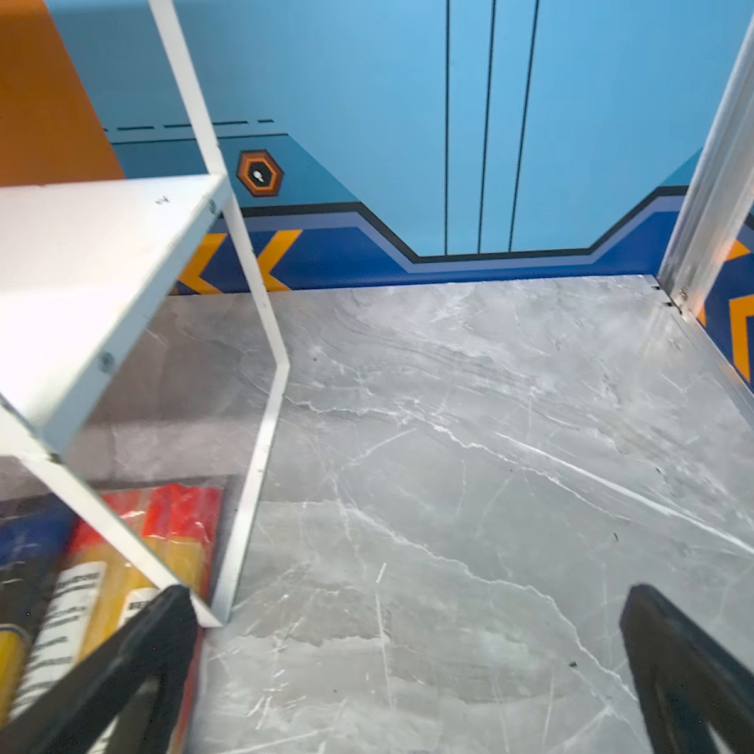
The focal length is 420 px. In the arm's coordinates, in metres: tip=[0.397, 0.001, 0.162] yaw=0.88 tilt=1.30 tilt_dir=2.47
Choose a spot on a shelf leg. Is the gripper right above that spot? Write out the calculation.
Shelf leg: at (49, 469)
Spot straight below the gripper: (429, 748)
Error right in the image ≈ -0.121 m
Error up in the image ≈ 0.043 m
Image right, in the arm's axes = (cos(yaw), sin(yaw)) = (cos(0.88), sin(0.88)) = (0.637, 0.771)
Image up, in the arm's axes = (-sin(yaw), cos(yaw)) = (-0.771, 0.637)
Move = error right × image right + error up × image up = -0.121 × (0.637, 0.771) + 0.043 × (-0.771, 0.637) = (-0.110, -0.066) m
New position = tip + move = (0.397, 0.001) + (-0.110, -0.066) = (0.287, -0.065) m
Distance to move = √((-0.110)² + (-0.066)²) = 0.128 m
Lined up (within 0.02 m)? 0.128 ≥ 0.02, so no
